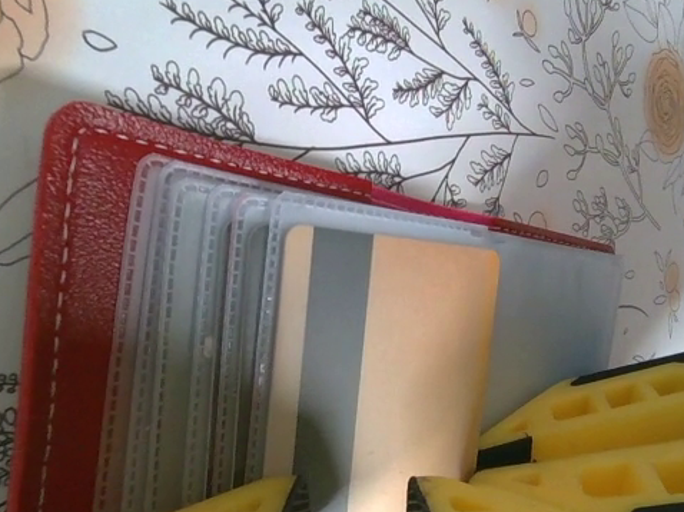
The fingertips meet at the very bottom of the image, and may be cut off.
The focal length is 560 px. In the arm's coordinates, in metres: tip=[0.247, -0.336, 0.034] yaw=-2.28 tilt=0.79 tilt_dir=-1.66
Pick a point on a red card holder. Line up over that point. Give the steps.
Red card holder: at (79, 311)
Spot straight below the gripper: (328, 487)
Offset right in the picture ≈ -0.040 m
Offset up in the picture ≈ 0.033 m
Picture right, in the arm's axes = (cos(yaw), sin(yaw)) = (cos(-2.28), sin(-2.28)) = (-0.651, -0.759)
Picture up, in the arm's axes = (-sin(yaw), cos(yaw)) = (0.759, -0.651)
Move = offset right × picture right + offset up × picture up = -0.040 × (-0.651, -0.759) + 0.033 × (0.759, -0.651) = (0.051, 0.009) m
Target = tip + move = (0.247, -0.336) + (0.051, 0.009) = (0.298, -0.327) m
Length of the move = √(0.051² + 0.009²) = 0.052 m
Already lined up (within 0.02 m)? 0.052 ≥ 0.02, so no
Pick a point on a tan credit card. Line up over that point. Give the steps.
Tan credit card: at (414, 369)
Spot straight below the gripper: (328, 487)
Offset right in the picture ≈ 0.019 m
Offset up in the picture ≈ 0.019 m
Picture right, in the arm's axes = (cos(yaw), sin(yaw)) = (cos(-2.28), sin(-2.28)) = (-0.651, -0.759)
Picture up, in the arm's axes = (-sin(yaw), cos(yaw)) = (0.759, -0.651)
Move = offset right × picture right + offset up × picture up = 0.019 × (-0.651, -0.759) + 0.019 × (0.759, -0.651) = (0.002, -0.027) m
Target = tip + move = (0.247, -0.336) + (0.002, -0.027) = (0.249, -0.363) m
Length of the move = √(0.002² + (-0.027)²) = 0.027 m
Already lined up (within 0.02 m)? 0.027 ≥ 0.02, so no
